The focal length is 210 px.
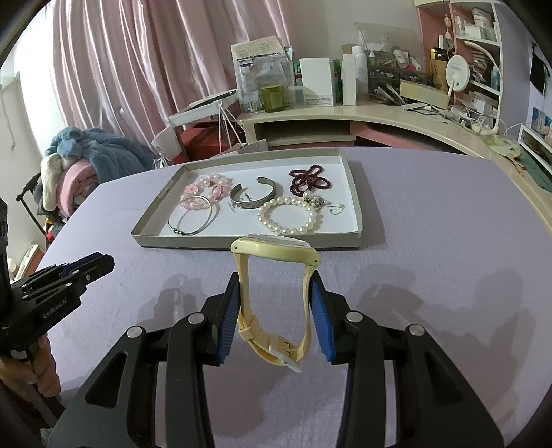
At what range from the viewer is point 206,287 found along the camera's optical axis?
210 millimetres

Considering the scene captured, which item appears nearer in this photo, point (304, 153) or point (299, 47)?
point (304, 153)

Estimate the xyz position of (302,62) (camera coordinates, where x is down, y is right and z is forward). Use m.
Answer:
(-0.563, 0.094, 0.584)

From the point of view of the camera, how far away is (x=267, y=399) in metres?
0.123

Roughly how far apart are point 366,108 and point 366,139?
0.392ft

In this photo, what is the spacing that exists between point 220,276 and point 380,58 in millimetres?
1021

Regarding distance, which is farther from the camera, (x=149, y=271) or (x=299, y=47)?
(x=299, y=47)

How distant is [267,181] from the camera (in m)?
0.322

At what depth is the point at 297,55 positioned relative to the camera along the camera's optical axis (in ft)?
2.533

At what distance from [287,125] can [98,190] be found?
0.720m

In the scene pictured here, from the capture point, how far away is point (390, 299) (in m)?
0.166

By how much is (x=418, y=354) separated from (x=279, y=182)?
11.69 inches

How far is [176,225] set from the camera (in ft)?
0.956

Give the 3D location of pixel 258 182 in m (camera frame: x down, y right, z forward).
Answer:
(-0.066, -0.026, 0.331)

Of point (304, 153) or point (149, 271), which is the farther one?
point (304, 153)

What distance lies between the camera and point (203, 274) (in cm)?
22.2

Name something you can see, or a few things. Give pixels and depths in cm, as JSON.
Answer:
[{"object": "cream watch", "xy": [276, 253], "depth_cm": 9.8}]

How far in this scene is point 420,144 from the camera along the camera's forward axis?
50.9cm
